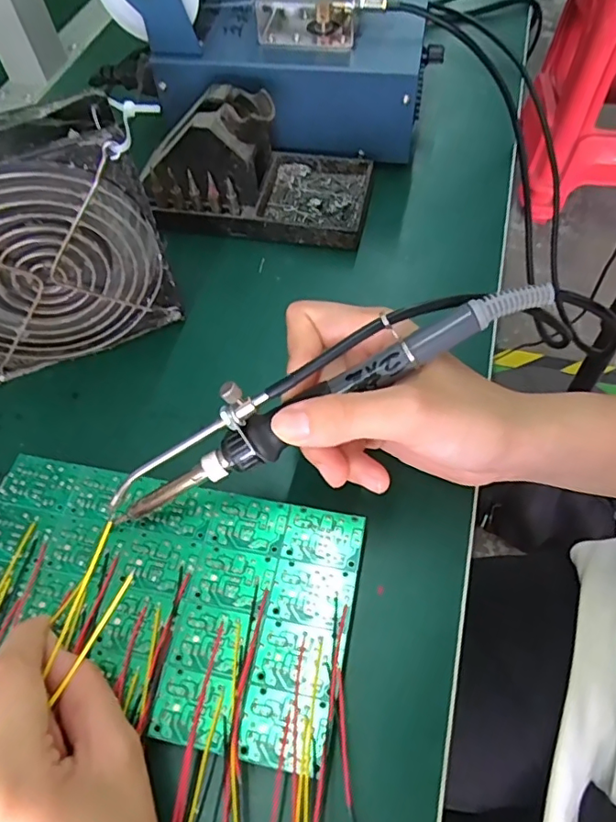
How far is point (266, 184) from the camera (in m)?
0.327
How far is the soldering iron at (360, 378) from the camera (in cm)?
22.5
